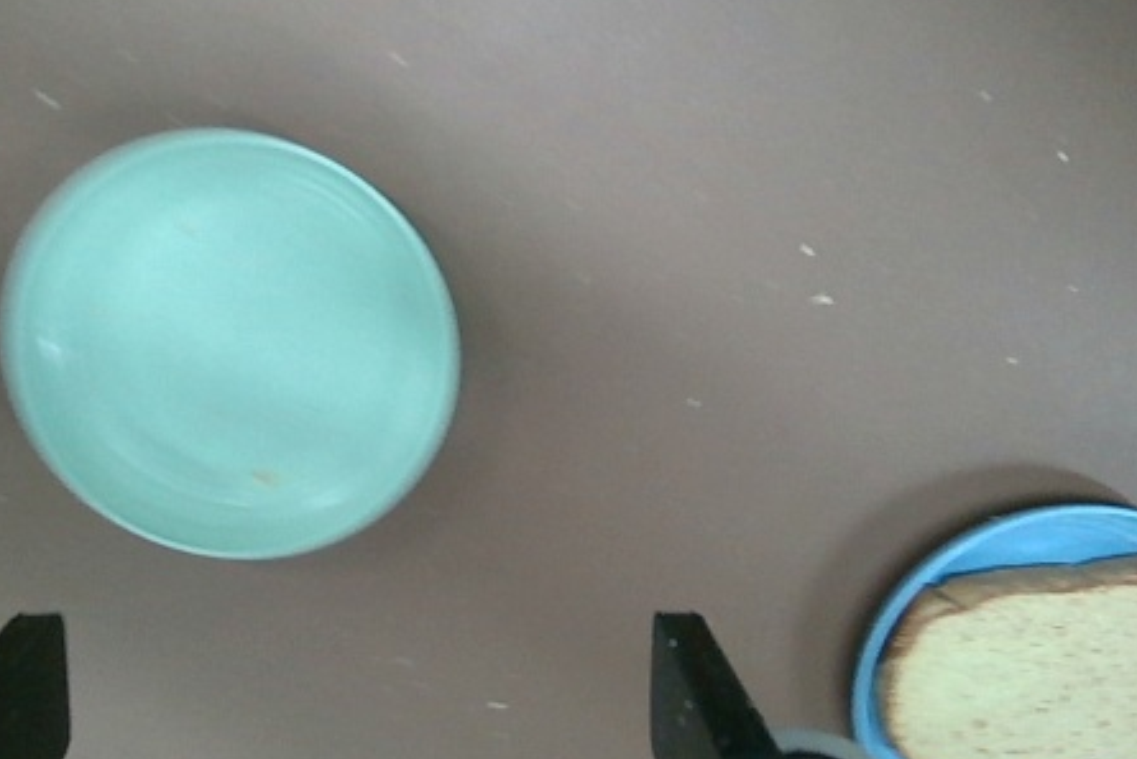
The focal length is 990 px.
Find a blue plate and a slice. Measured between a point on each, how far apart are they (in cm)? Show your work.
Blue plate: at (231, 361), depth ≈ 46.0 cm
Slice: at (1020, 670), depth ≈ 47.1 cm
Difference in the image plane ≈ 40.5 cm
Depth difference = 47.1 - 46.0 = 1.1 cm
Straight-line distance = sqrt(difference in the image plane^2 + depth difference^2) = sqrt(40.5^2 + 1.1^2) = 40.5 cm
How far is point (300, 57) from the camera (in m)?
0.433
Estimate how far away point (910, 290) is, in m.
0.455
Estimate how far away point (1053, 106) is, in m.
0.435
